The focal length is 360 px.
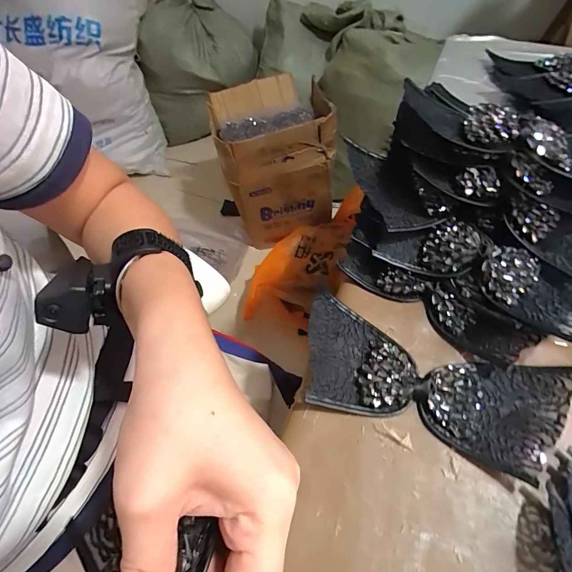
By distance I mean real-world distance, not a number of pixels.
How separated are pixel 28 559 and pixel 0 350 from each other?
0.189 meters

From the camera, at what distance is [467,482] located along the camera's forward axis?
9.98 inches

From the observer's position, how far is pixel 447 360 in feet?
0.981

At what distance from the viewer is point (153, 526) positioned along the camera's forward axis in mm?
131

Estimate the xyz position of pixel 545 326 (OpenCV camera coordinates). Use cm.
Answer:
(19.8, 3.1, 27.3)

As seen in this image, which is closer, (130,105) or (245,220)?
(245,220)

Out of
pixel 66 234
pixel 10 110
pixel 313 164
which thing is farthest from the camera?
pixel 313 164

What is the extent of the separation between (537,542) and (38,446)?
36.6cm

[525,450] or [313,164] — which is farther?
[313,164]

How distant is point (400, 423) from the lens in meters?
0.275

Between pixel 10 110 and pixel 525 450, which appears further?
pixel 525 450

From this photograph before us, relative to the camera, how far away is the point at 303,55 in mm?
1408

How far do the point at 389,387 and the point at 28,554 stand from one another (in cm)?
31.8

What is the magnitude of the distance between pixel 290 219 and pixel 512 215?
91.8 cm

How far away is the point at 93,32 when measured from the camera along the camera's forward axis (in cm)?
117.3

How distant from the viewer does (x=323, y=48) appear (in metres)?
1.340

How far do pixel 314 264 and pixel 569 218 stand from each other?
2.456ft

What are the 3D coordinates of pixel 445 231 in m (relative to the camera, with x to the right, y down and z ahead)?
(0.142, -0.049, 0.320)

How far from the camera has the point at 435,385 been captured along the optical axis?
279 millimetres

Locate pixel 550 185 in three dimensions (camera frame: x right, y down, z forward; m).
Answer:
(0.217, -0.082, 0.294)

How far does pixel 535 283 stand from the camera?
0.296 m

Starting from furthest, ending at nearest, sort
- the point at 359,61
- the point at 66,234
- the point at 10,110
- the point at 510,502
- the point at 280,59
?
the point at 280,59 → the point at 359,61 → the point at 66,234 → the point at 510,502 → the point at 10,110

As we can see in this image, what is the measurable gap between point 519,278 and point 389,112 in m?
0.964
